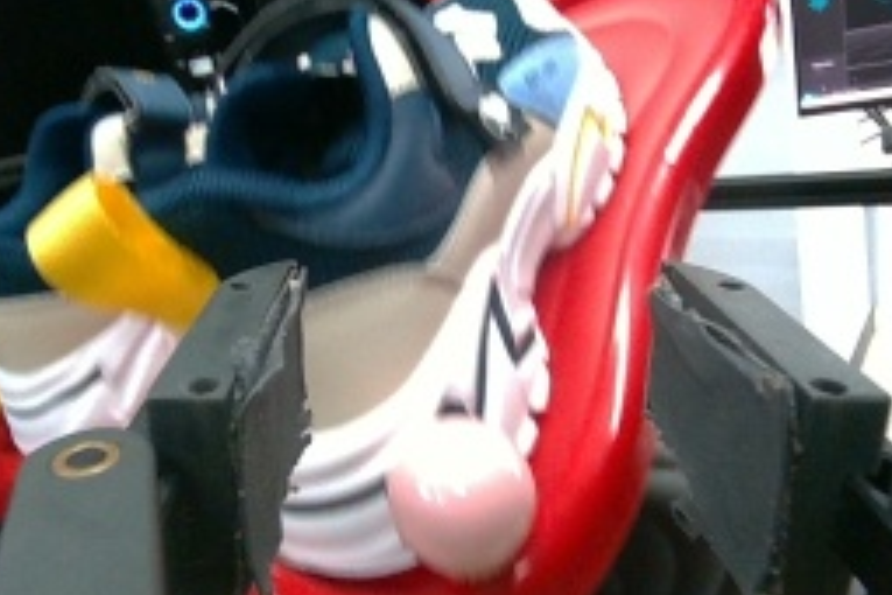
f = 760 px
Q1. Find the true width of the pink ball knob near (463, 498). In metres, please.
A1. 0.029 m.

